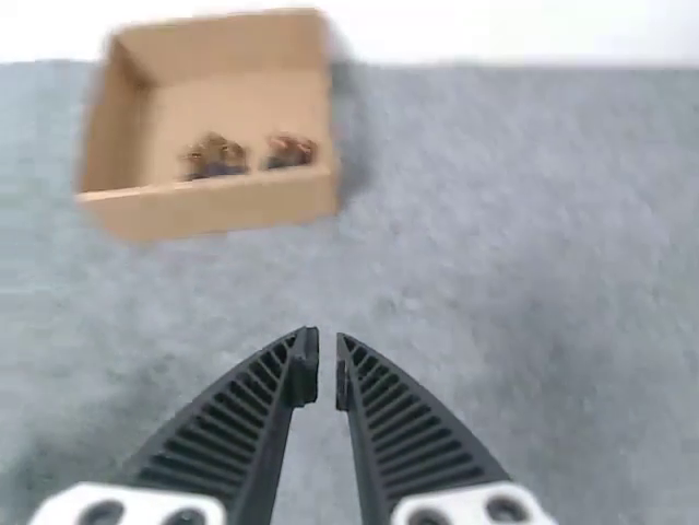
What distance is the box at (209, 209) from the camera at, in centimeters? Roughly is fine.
About 38 centimeters.
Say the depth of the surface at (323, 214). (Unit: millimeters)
About 410 millimeters.
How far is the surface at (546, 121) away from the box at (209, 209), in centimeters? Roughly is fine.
About 32 centimeters.
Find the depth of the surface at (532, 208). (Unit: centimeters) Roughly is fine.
About 42 centimeters.
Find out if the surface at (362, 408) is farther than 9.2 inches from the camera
No.
